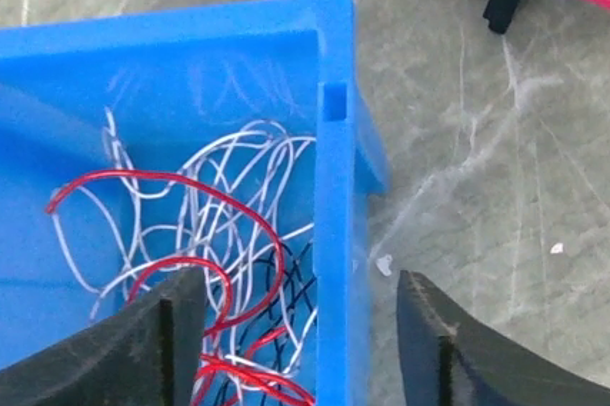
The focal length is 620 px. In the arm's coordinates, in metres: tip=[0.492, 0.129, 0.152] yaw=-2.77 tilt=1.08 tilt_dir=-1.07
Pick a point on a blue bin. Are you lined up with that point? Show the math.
Blue bin: pixel (25, 95)
Spot straight below the gripper: (329, 295)
Gap right in the image ≈ -0.128 m
Gap up in the image ≈ 0.080 m
Image right, in the arm's axes = (cos(yaw), sin(yaw)) = (cos(-2.77), sin(-2.77)) = (-0.932, -0.363)
Image up, in the arm's axes = (-sin(yaw), cos(yaw)) = (0.363, -0.932)
Move = gap right · image right + gap up · image up = -0.128 · (-0.932, -0.363) + 0.080 · (0.363, -0.932) = (0.148, -0.028) m
New position = tip + move = (0.492, 0.129) + (0.148, -0.028) = (0.640, 0.101) m
Length of the move = √(0.148² + (-0.028)²) = 0.151 m
Lined up (within 0.02 m)? 0.151 ≥ 0.02, so no
